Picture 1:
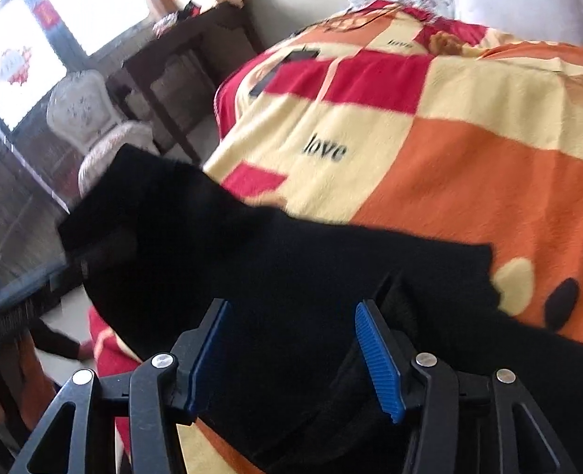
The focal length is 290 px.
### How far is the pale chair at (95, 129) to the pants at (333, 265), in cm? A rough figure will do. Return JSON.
{"result_cm": 204}

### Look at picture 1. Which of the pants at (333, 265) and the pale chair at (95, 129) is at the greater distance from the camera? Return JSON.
{"result": "pale chair"}

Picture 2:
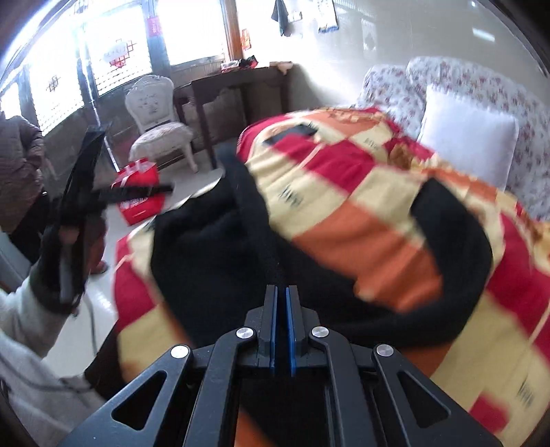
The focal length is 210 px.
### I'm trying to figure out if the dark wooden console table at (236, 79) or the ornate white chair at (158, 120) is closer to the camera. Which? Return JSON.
{"result": "dark wooden console table"}

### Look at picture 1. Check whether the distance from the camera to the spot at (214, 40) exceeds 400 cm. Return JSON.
{"result": false}

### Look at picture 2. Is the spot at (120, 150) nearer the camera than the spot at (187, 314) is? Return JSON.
{"result": false}

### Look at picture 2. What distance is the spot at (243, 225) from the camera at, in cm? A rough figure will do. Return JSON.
{"result_cm": 28}

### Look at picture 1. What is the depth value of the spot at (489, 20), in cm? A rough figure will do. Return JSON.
{"result_cm": 38}

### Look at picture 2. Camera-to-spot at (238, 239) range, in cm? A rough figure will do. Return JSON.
{"result_cm": 26}

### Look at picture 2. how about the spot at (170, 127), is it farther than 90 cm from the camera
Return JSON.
{"result": true}

